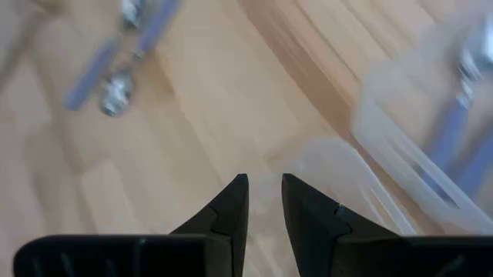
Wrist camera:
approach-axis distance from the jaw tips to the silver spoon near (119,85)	18 centimeters.
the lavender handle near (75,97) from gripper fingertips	28 centimeters.
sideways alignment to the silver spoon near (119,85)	Left: 15 centimeters.
